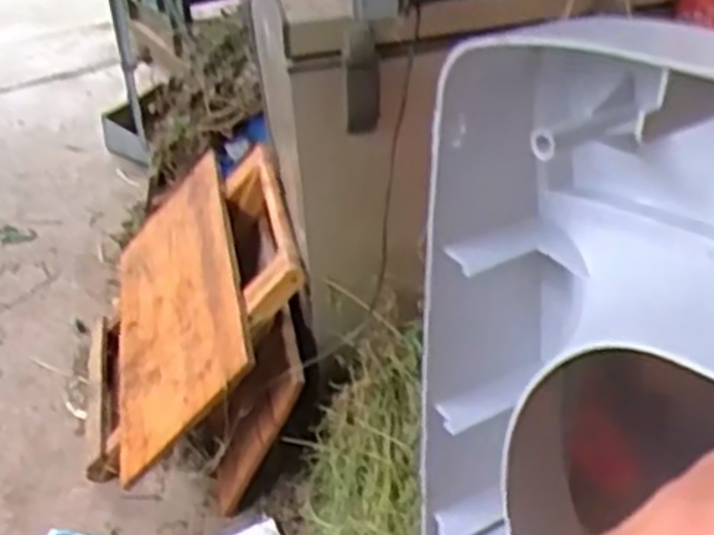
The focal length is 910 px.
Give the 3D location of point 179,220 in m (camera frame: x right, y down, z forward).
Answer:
(-0.362, -0.096, 1.833)

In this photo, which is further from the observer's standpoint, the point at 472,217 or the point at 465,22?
the point at 465,22

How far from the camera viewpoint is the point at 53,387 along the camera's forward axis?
6.181ft

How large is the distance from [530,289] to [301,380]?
3.249 feet

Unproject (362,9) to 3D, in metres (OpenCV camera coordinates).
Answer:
(0.007, -0.333, 1.175)

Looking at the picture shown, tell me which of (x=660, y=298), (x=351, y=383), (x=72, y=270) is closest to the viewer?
(x=660, y=298)

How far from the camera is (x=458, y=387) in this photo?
19.34 inches

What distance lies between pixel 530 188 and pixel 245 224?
138.2 cm

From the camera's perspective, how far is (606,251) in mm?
411

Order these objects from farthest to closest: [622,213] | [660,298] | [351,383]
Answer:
[351,383] → [622,213] → [660,298]

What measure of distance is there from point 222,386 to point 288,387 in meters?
0.11

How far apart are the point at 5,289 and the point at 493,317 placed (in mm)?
2015

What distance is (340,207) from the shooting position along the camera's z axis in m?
1.36

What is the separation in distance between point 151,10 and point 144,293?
1.32 meters

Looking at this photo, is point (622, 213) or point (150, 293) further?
point (150, 293)

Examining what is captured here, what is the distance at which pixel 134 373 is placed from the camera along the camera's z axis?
163.7 centimetres

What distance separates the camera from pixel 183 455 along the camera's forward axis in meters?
1.69

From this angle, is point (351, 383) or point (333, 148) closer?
point (333, 148)

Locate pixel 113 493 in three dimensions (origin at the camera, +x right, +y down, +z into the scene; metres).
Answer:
(-0.451, 0.419, 1.651)

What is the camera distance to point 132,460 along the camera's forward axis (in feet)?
4.98

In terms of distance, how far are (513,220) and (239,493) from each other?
1.23 metres

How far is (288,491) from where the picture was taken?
157.3 cm

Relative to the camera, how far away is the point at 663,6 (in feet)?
4.18
